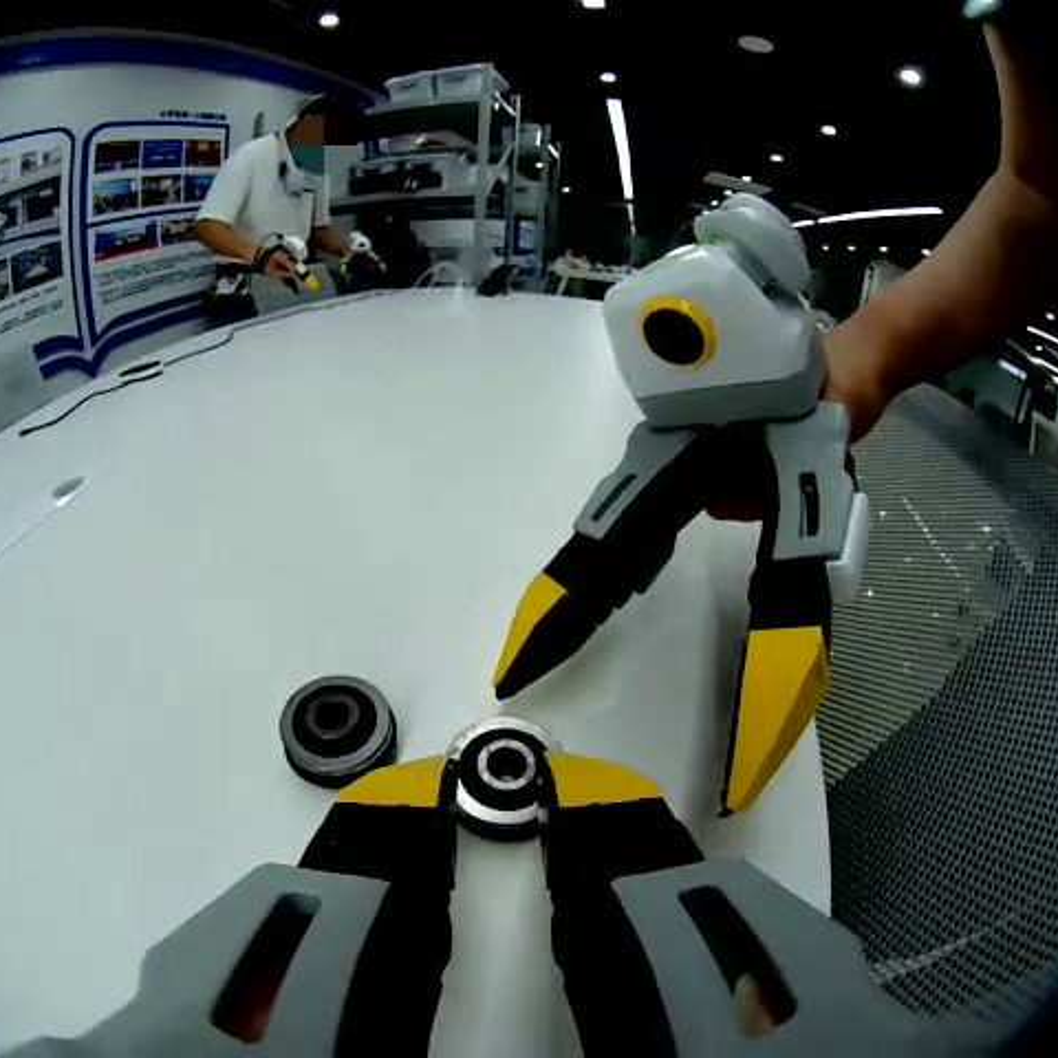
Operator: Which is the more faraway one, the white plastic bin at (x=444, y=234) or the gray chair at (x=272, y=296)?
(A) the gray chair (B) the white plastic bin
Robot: (B) the white plastic bin
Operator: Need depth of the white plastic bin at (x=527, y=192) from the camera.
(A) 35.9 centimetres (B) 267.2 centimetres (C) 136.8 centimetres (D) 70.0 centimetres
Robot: (B) 267.2 centimetres
